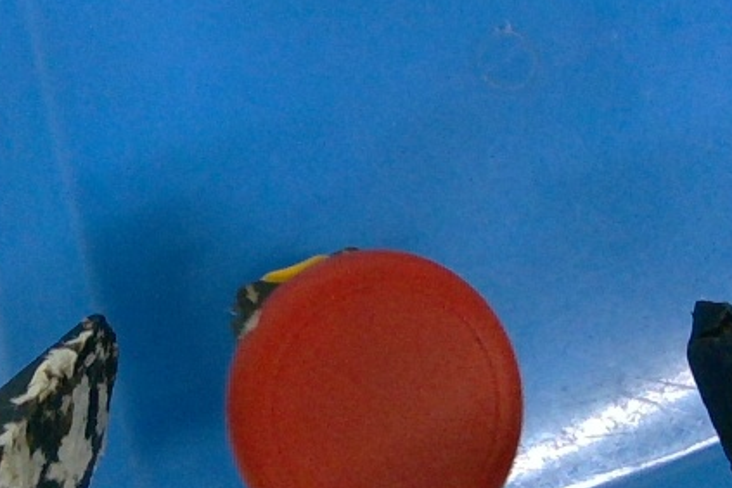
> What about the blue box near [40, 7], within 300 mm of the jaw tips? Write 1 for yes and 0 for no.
1
